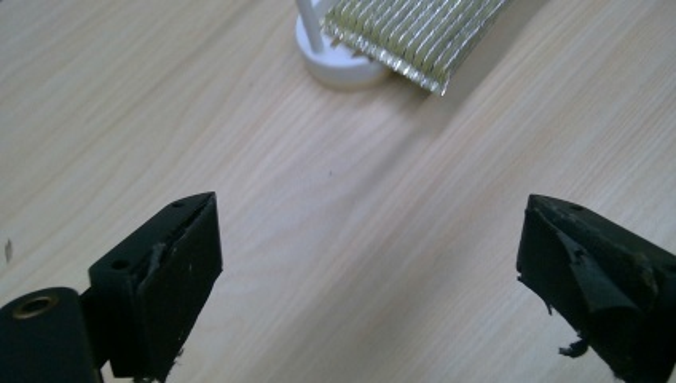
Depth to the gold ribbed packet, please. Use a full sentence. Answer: The distance between the lens and the gold ribbed packet is 19.1 cm.
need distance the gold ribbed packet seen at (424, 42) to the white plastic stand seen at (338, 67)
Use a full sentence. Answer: The vector from the gold ribbed packet seen at (424, 42) to the white plastic stand seen at (338, 67) has a length of 5.1 cm.
